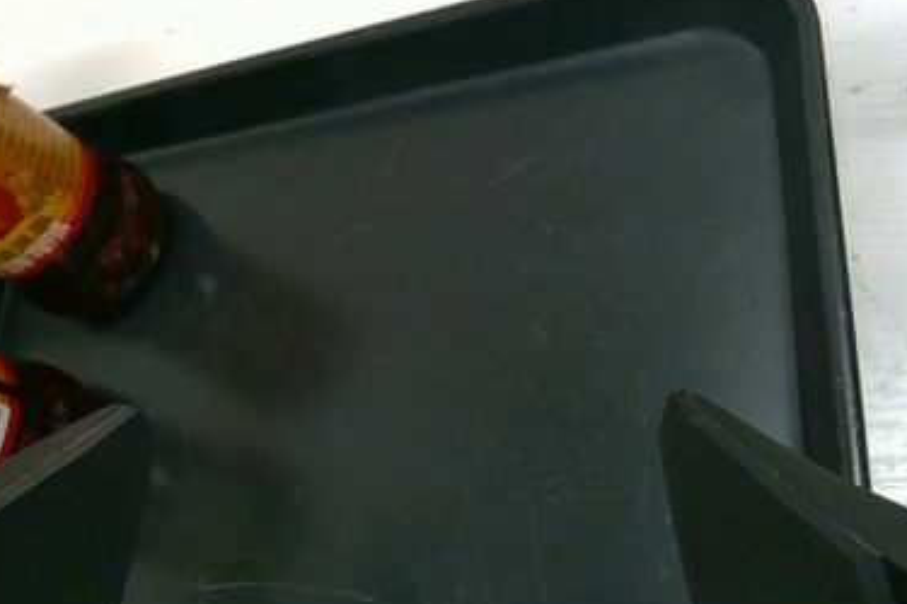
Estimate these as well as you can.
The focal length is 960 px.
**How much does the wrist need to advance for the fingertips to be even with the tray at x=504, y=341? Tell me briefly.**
0.097 m ahead.

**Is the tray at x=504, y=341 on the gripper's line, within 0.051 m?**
No

